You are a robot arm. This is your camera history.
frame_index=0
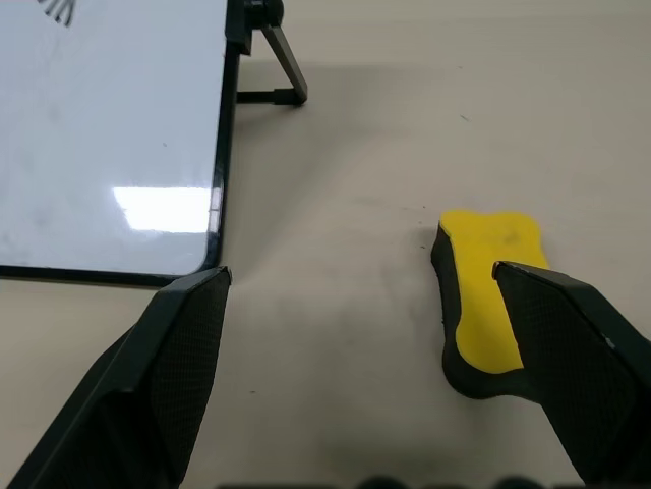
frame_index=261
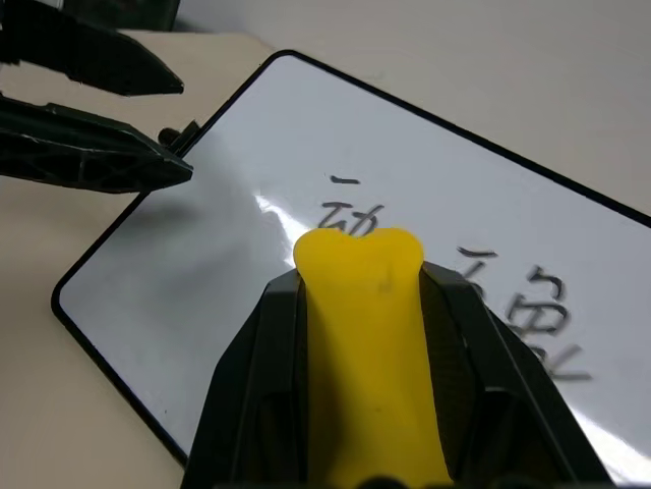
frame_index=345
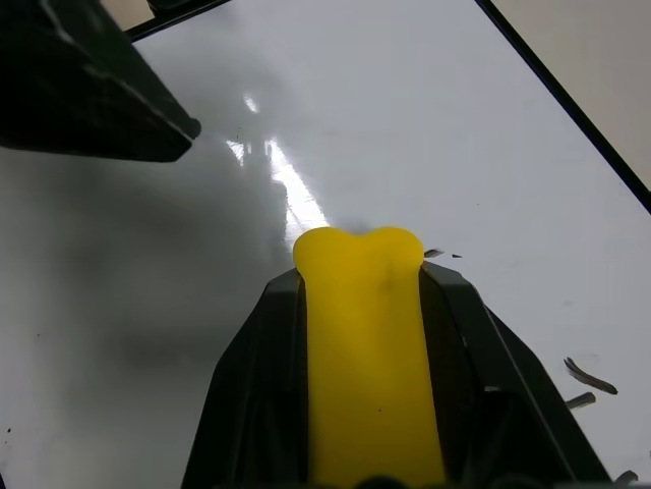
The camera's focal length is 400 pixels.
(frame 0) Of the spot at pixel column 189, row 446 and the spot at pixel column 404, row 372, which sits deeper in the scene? the spot at pixel column 404, row 372
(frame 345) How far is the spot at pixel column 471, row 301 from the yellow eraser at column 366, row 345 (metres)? ~0.023 meters
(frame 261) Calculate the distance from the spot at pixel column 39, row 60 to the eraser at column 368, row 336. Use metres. ~0.188 meters
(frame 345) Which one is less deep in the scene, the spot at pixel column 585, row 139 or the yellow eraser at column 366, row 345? the yellow eraser at column 366, row 345
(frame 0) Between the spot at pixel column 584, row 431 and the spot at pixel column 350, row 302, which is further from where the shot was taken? the spot at pixel column 350, row 302
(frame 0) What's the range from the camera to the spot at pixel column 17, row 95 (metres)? ~0.158 meters
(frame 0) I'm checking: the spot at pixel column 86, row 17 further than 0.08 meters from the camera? yep
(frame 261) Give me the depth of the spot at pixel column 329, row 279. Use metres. ~0.095 meters
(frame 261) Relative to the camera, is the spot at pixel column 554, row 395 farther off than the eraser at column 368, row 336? nope
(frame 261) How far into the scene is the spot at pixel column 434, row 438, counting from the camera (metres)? ~0.081 meters
